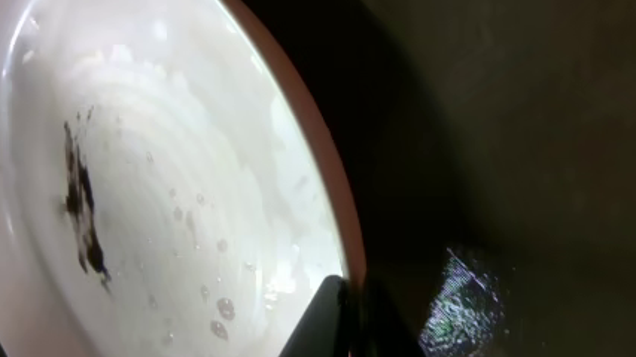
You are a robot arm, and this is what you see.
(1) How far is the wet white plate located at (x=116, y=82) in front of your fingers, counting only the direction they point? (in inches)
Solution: 2.5 in.
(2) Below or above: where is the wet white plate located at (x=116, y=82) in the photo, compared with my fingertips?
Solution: Above.
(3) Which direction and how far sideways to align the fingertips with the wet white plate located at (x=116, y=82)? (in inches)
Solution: Left by 2.8 in.
